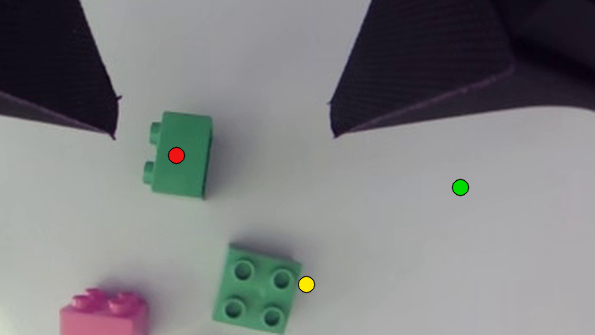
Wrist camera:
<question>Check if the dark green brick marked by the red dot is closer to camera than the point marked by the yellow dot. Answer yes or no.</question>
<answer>yes</answer>
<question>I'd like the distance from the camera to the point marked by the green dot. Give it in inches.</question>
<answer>Roughly 7.6in.</answer>
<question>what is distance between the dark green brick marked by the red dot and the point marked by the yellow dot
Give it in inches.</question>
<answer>Best guess: 3.3in.</answer>
